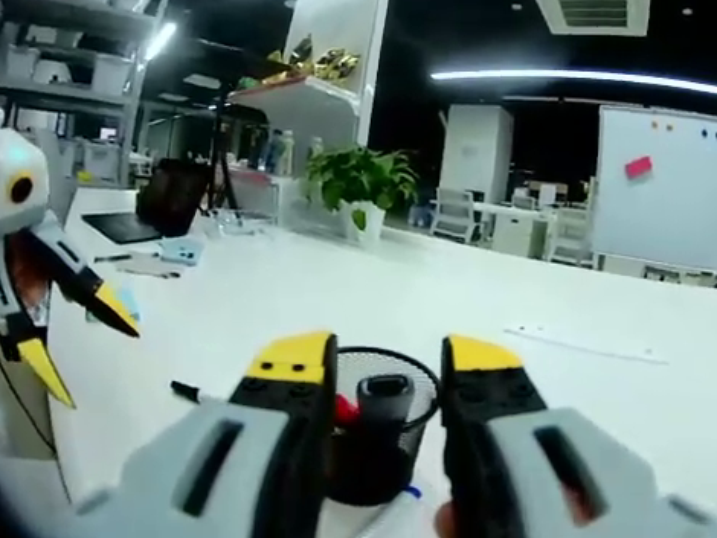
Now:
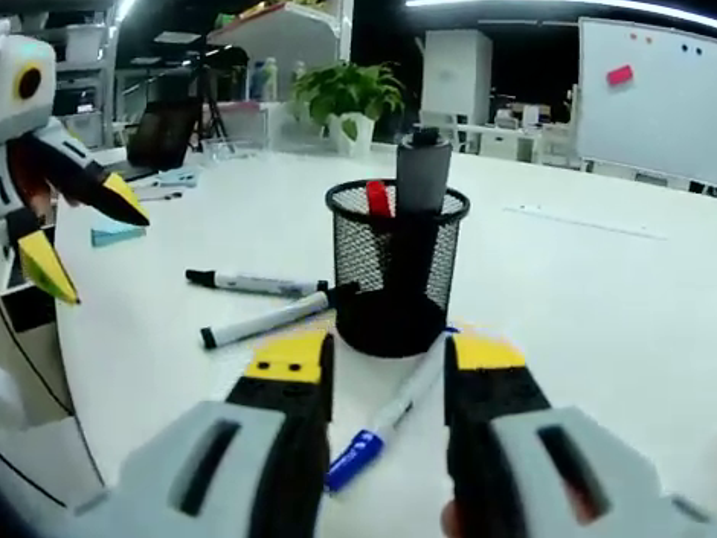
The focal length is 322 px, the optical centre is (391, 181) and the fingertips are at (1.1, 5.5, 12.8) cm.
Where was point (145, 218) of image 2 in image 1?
[135, 331]
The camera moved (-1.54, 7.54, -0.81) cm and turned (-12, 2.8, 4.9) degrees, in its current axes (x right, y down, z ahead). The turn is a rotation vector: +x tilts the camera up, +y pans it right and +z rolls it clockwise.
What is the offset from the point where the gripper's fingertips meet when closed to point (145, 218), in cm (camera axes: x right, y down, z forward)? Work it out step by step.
In image 1: (135, 331)
Lens distortion: too large to triangulate
Depth: about 19.2 cm
Right of the camera: about -18.9 cm
Down from the camera: about 2.8 cm
From the fingertips = (right, down, depth) - fingertips = (-18.9, 2.8, 19.2) - (1.1, 5.5, 12.8) = (-20.0, -2.7, 6.4) cm
Would the fingertips close on that exact spot? no
